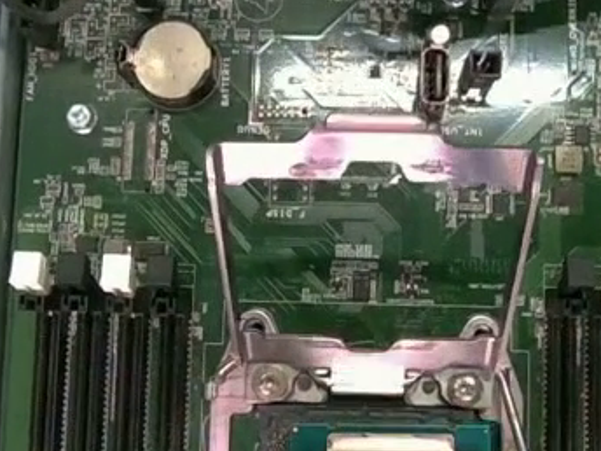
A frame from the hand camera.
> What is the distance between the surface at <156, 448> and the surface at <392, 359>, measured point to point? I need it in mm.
61 millimetres
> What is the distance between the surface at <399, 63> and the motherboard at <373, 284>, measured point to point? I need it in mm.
57 millimetres
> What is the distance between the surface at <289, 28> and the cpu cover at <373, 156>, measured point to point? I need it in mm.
69 millimetres
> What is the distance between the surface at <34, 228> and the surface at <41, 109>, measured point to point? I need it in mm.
31 millimetres
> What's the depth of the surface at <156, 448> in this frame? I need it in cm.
17 centimetres
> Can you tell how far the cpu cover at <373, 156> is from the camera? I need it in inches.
5 inches
